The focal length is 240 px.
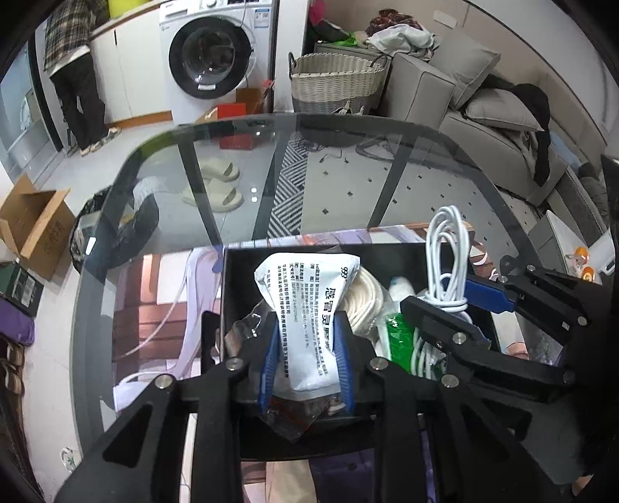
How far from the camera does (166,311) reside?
7.05 inches

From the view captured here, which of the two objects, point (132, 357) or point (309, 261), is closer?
point (309, 261)

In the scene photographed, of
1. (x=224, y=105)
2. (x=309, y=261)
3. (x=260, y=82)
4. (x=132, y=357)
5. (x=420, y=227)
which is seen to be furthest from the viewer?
(x=260, y=82)

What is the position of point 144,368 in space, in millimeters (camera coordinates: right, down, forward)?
(-138, 93, 149)

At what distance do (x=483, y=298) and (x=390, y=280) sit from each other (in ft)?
0.224

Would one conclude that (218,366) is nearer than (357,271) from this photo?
Yes

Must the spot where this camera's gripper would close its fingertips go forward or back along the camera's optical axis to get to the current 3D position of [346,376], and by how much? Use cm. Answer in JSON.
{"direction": "back", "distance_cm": 5.6}

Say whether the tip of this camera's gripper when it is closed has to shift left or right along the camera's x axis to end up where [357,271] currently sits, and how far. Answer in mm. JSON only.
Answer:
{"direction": "right", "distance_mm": 28}

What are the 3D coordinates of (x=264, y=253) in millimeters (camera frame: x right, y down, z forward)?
(-26, -2, 139)

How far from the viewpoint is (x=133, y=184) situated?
29.6 cm

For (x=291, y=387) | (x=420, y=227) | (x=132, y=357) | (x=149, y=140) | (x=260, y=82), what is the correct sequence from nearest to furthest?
(x=291, y=387)
(x=132, y=357)
(x=420, y=227)
(x=149, y=140)
(x=260, y=82)

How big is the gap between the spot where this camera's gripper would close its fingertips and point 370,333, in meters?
0.039

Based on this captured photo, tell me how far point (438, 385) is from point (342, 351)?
39 mm

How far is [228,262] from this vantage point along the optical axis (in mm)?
132

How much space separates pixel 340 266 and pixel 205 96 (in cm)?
125.5

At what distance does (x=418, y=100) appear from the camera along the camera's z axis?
31.20 inches

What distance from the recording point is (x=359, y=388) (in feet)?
0.225

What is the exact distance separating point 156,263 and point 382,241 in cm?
23.1

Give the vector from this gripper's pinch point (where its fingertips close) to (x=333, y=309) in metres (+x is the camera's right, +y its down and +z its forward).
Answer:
(0.013, -0.009, -0.012)

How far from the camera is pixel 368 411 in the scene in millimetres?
64

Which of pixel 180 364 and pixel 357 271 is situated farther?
pixel 180 364

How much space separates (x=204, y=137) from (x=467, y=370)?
468mm

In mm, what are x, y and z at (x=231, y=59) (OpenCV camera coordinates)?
(-361, -934, 787)

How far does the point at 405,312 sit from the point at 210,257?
173 millimetres

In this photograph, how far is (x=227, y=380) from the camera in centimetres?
6.8

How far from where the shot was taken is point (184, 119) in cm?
107.6

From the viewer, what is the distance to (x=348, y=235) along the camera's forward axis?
23.9 centimetres
